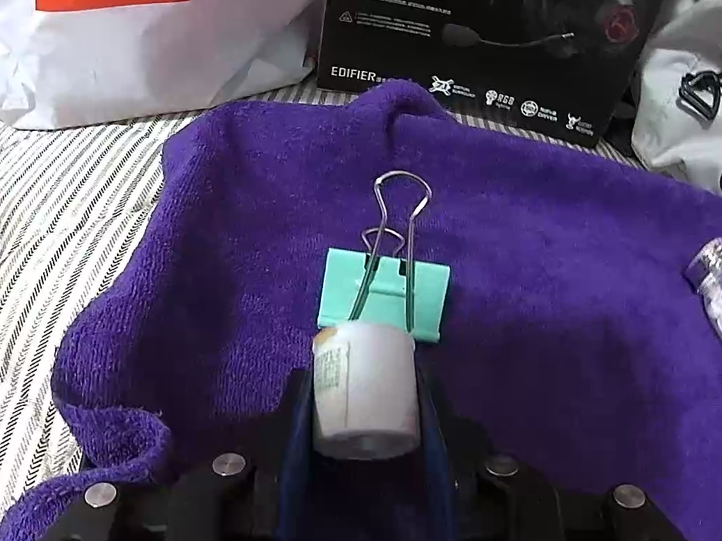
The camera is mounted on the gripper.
Would a small pan to the right move the purple towel at (x=592, y=365) closer to the edge of the picture? Answer: no
To tow the purple towel at (x=592, y=365) further from the centre of the photo, which side of it should the rope be tied to, left or right? Answer: right
